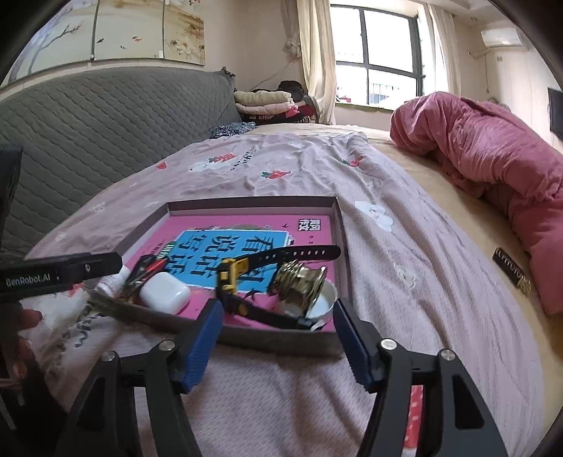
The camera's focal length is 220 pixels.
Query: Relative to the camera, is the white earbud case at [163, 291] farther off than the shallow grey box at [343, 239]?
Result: No.
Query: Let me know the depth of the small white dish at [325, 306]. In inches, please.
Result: About 6.6 in.
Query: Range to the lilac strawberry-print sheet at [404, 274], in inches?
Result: About 8.6 in.
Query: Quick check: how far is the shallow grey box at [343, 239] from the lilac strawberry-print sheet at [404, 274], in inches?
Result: About 3.3 in.
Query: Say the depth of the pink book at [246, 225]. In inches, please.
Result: About 12.5 in.
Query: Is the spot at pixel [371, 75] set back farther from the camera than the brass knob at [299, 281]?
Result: Yes.
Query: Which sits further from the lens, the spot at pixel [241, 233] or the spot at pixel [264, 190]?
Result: The spot at pixel [264, 190].
